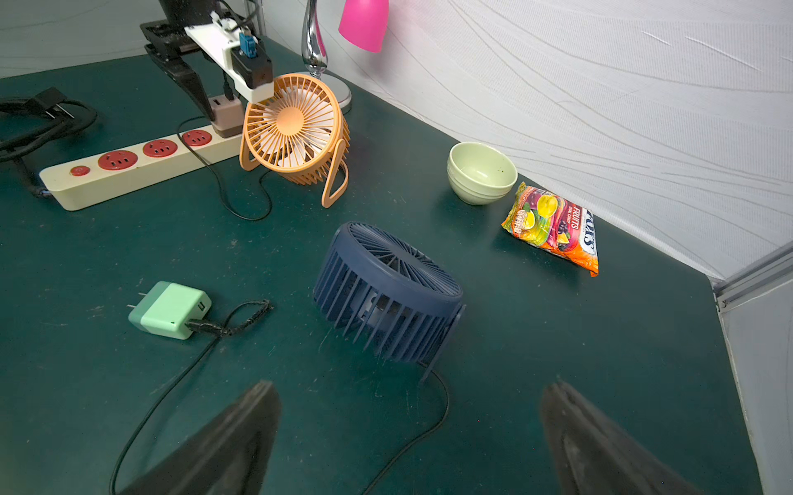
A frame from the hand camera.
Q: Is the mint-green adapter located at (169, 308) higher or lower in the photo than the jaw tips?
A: The mint-green adapter located at (169, 308) is higher in the photo.
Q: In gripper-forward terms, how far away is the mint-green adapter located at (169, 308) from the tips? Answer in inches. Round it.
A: Something like 6in.
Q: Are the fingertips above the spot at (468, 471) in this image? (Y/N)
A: Y.
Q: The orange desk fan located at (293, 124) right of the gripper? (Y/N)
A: N
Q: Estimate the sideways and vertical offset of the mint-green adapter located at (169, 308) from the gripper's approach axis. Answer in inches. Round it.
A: The gripper should go 9in to the left and 3in down.
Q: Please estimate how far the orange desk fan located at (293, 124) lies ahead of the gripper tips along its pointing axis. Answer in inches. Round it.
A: Still 13in.
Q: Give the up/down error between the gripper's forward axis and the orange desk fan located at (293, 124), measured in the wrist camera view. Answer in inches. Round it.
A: Around 2in up, I think.
